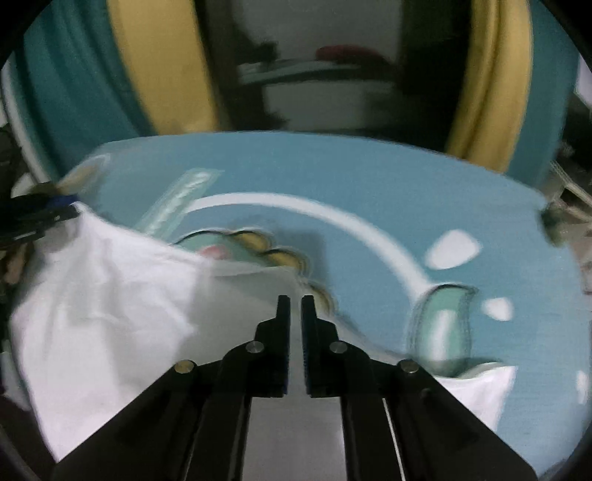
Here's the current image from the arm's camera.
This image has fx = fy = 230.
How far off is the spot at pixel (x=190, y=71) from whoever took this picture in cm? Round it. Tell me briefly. Depth: 33 cm.
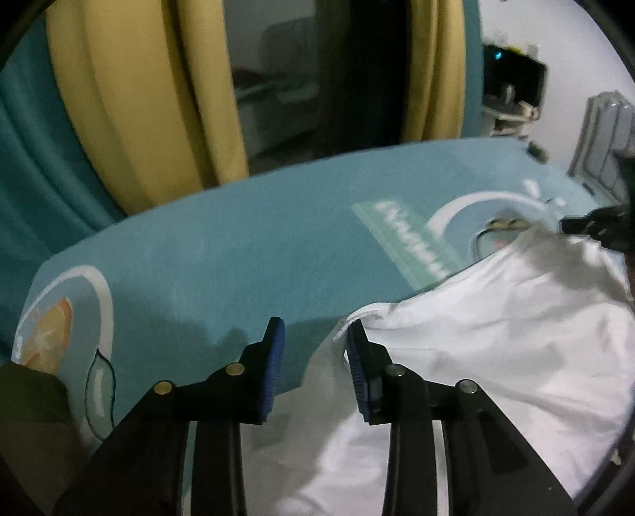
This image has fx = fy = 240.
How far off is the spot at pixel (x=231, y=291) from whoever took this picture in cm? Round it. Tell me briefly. Depth: 20 cm.
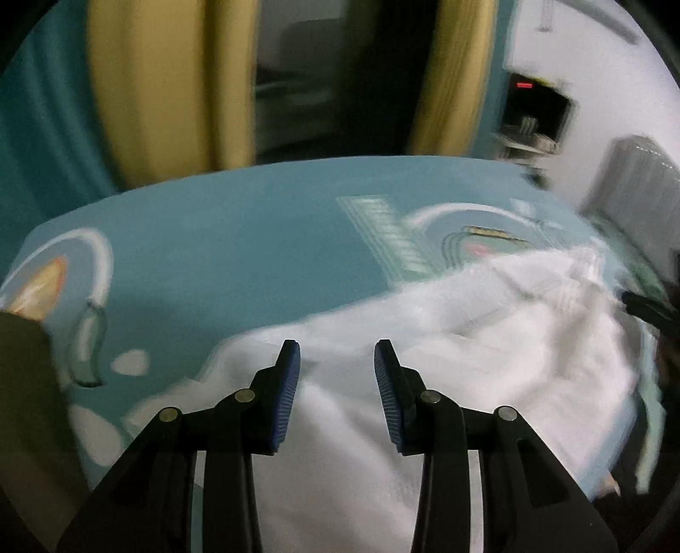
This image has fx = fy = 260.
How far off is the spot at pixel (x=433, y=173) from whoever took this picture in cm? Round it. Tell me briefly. Depth: 41 cm.
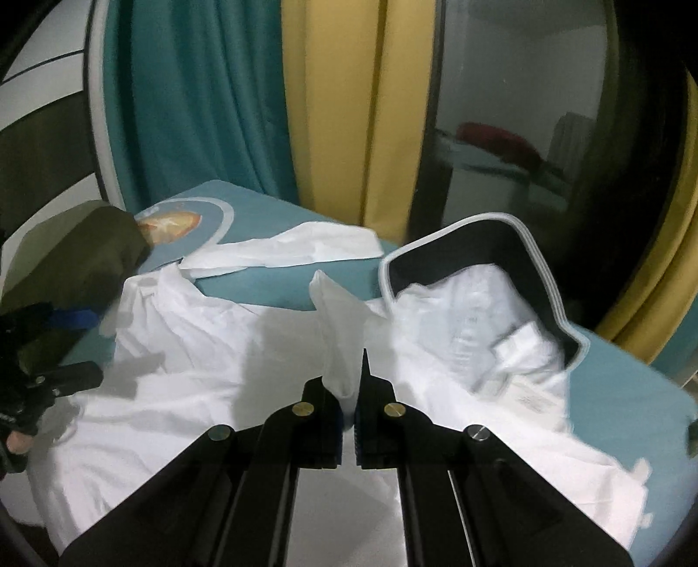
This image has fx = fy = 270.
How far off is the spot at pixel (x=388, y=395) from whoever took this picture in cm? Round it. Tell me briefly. Depth: 9 cm.
